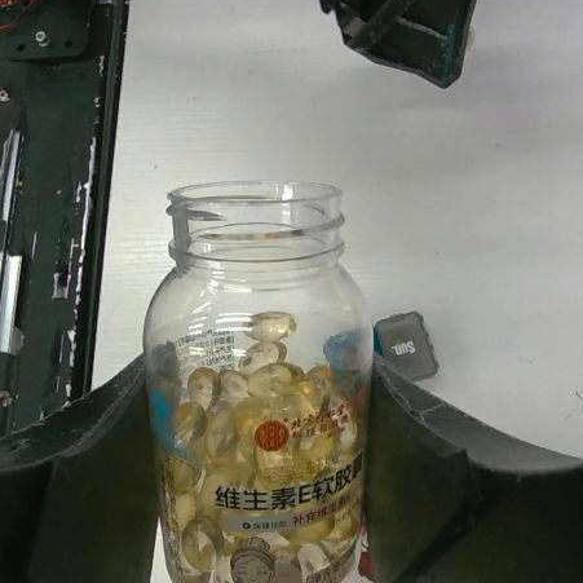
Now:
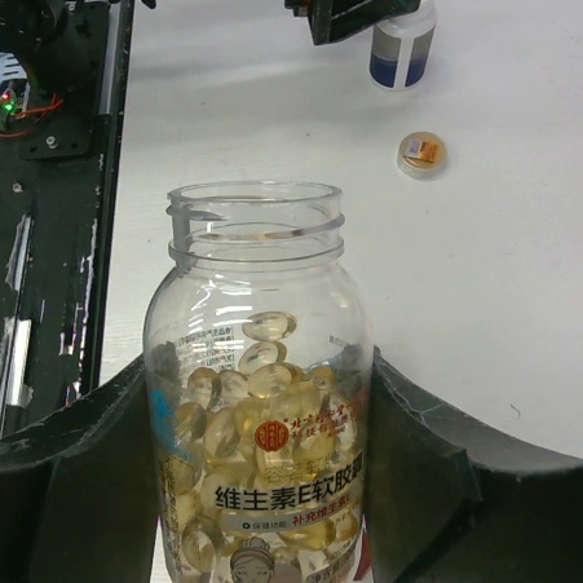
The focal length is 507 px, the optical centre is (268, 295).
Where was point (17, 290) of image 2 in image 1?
[5, 220]
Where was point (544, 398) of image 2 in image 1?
out of view
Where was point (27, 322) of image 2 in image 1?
[18, 258]
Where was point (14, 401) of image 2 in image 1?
[5, 348]
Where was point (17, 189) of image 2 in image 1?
[3, 97]
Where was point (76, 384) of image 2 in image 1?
[72, 333]
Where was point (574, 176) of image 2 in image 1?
out of view
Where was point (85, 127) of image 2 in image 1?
[83, 20]
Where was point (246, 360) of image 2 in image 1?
moved
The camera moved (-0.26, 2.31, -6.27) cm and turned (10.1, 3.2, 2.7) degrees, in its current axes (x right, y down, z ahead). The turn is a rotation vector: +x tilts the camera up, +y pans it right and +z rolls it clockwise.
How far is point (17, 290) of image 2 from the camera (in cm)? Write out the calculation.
Match in image 1: (5, 220)
Lens distortion: small
Corrected for the turn = (5, 220) rotated by (-10.1, -3.2, -2.7) degrees = (-31, 322)
Disparity in x = -31 - 17 = -48 px
Pixels from centre = -31 - 268 = -299 px
Depth = (focal length · move right - pixels from centre · move ahead) / disparity = (507 · (-0.26) - (-299) · (-6.27)) / (-48) = (-131.82 - 1874.73) / (-48) = -2006.55 / (-48) = 41.8 cm
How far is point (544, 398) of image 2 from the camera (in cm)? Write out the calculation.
Match in image 1: out of view, so can't triangulate
Depth by eye ≈ 35.2 cm
